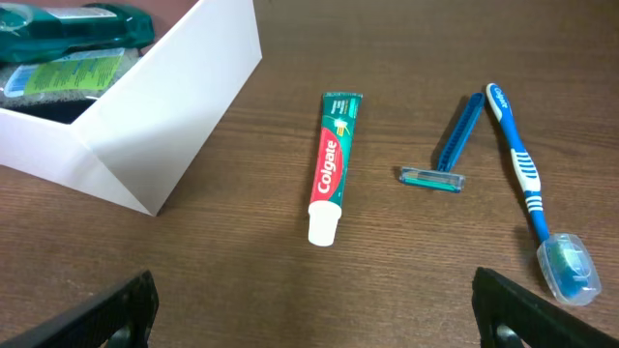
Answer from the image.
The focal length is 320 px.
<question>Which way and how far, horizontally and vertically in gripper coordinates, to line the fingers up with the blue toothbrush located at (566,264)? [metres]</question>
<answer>right by 0.143 m / down by 0.046 m</answer>
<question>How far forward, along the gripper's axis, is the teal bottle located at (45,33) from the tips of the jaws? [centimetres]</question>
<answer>18.1 cm</answer>
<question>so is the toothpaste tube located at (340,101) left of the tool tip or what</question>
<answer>nope</answer>
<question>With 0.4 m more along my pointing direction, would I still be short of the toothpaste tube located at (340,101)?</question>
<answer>nope</answer>
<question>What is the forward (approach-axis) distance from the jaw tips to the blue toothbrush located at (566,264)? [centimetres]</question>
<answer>6.5 cm</answer>
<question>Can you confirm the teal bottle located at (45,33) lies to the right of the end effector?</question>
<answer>nope</answer>
